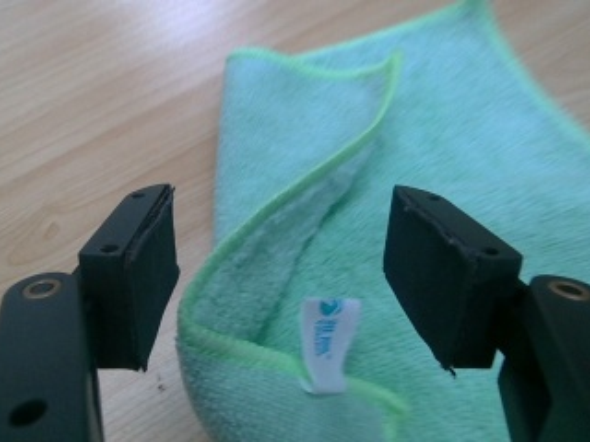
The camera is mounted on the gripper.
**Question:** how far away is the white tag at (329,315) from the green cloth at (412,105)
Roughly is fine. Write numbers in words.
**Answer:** Twelve centimetres.

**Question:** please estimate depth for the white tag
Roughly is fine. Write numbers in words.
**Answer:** Fifteen centimetres.

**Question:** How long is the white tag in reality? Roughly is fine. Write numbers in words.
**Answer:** Three centimetres.

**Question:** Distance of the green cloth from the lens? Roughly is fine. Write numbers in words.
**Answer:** Twenty centimetres.

